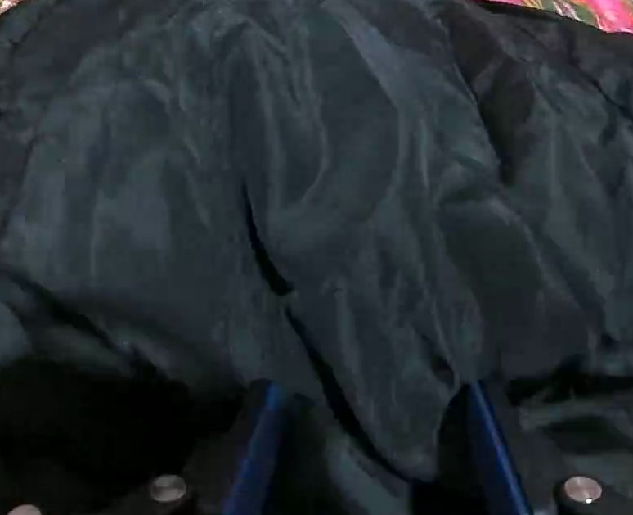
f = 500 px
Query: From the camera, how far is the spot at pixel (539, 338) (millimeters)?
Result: 110 millimetres
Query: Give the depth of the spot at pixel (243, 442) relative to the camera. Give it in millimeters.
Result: 88 millimetres
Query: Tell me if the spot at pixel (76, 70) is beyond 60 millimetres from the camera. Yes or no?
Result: yes
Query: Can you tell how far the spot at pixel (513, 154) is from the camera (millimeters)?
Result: 124 millimetres
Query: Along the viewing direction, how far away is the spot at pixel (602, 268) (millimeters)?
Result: 114 millimetres
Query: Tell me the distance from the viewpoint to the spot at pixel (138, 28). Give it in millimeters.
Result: 133 millimetres
